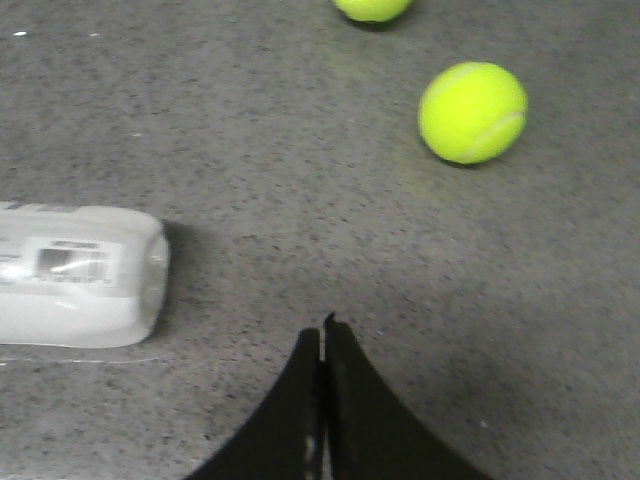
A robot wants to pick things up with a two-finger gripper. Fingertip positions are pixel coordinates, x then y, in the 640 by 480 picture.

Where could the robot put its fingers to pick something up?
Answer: [[411, 86], [524, 153]]

